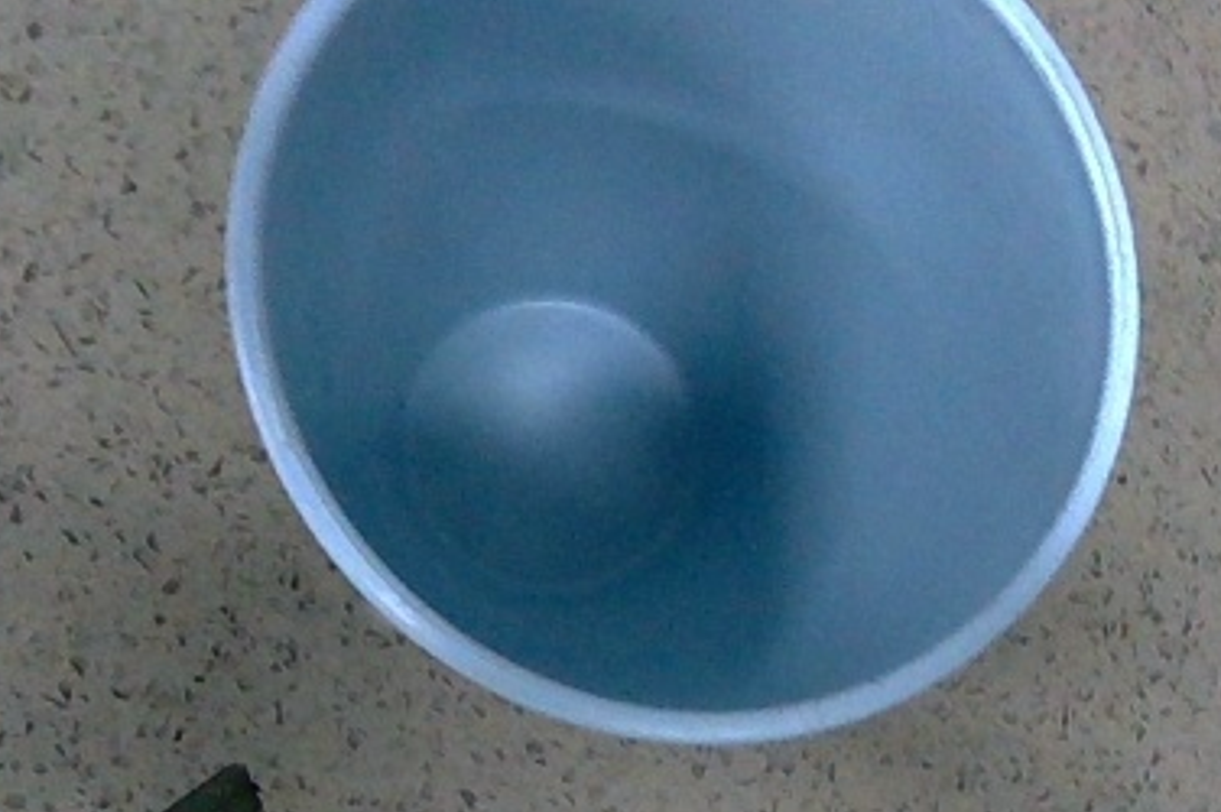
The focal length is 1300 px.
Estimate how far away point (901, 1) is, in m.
0.12
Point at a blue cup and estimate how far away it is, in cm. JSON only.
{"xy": [683, 274], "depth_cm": 19.0}
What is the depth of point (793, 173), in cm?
15.5
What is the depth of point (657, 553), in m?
0.21
